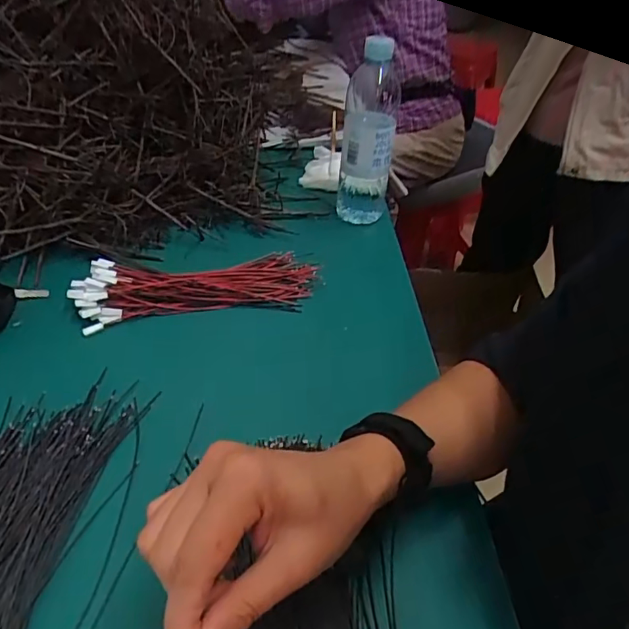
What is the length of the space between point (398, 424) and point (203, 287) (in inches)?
12.27

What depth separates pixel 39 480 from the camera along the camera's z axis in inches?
15.31

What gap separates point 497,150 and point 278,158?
1.386 ft

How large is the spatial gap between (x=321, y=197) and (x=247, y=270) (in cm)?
23.9

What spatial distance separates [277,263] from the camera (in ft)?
2.00

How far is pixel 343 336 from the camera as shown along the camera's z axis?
22.04 inches

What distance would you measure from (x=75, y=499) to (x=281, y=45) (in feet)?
4.29

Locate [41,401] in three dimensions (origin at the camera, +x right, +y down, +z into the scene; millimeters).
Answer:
(-236, 75, 449)

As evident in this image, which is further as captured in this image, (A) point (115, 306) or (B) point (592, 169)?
(B) point (592, 169)

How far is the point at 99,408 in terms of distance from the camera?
0.44 metres

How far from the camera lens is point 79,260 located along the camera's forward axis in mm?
604

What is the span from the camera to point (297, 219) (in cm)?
70.8

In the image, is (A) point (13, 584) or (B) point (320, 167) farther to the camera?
(B) point (320, 167)

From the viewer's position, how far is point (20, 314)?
0.55 meters

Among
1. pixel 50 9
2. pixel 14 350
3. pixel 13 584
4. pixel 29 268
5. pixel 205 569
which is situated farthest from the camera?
pixel 50 9

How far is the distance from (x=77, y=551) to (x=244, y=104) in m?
0.67

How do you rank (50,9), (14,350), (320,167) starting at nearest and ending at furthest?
(14,350), (50,9), (320,167)

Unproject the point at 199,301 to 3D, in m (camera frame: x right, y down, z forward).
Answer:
(-0.124, -0.014, 0.559)

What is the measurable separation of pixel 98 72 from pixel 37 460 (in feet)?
1.65

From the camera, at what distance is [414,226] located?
154.4cm

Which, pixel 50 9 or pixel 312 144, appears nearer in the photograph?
pixel 50 9

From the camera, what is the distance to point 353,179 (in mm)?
665

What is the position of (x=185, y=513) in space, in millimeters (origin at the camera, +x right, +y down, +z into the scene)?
(-59, 90, 235)
